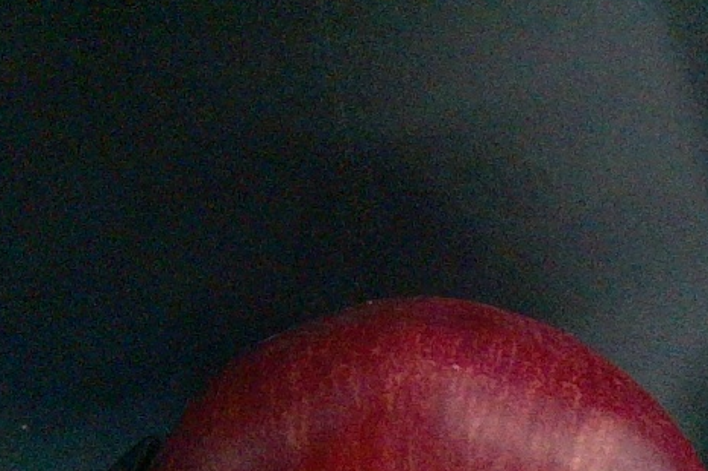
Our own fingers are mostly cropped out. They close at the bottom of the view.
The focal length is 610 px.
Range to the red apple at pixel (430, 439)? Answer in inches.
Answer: 2.5 inches.
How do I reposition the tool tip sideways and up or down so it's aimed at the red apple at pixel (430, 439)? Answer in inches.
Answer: Right by 0.0 inches / up by 1.1 inches.
